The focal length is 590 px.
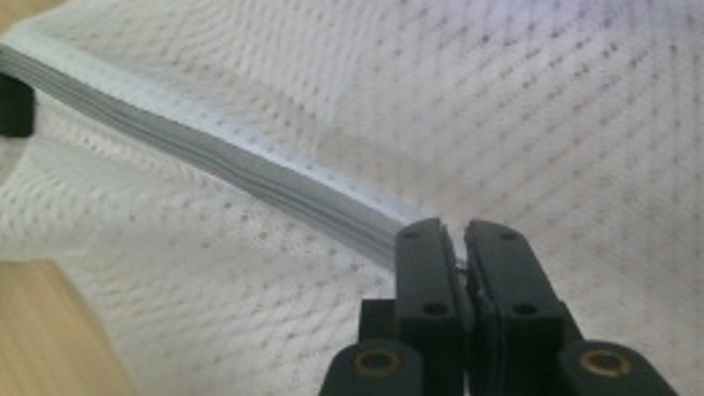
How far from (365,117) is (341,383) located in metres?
0.12

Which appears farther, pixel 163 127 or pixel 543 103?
pixel 163 127

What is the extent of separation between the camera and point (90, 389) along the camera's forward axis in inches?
9.23

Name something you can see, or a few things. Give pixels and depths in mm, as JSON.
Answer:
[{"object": "zipper", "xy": [222, 160], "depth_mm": 178}]

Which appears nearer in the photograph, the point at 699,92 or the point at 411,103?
the point at 699,92

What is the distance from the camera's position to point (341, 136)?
0.18 metres

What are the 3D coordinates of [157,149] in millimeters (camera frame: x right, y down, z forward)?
(-61, -15, 193)

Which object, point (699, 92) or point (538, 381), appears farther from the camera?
point (699, 92)

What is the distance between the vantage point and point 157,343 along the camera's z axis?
18.5cm

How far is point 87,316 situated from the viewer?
24.7 centimetres

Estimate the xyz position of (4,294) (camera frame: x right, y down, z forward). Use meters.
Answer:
(-0.165, 0.047, 0.289)

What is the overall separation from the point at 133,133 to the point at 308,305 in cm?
8.5

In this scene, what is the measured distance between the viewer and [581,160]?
0.13 m

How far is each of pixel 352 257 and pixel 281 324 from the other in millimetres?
30

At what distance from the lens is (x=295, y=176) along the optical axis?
15.6 cm

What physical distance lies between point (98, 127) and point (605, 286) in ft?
0.54

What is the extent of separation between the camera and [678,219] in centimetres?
11.9

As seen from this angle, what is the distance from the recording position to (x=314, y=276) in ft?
0.52
